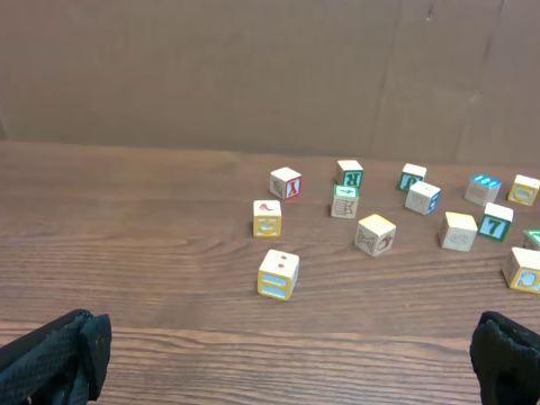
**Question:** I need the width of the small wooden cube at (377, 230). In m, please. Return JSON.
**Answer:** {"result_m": 0.039}

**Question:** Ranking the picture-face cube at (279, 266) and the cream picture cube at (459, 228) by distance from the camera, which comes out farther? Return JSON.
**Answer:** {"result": "cream picture cube"}

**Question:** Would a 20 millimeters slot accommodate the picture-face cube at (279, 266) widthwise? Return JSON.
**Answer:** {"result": false}

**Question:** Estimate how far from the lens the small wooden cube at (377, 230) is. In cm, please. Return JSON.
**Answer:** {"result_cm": 38.3}

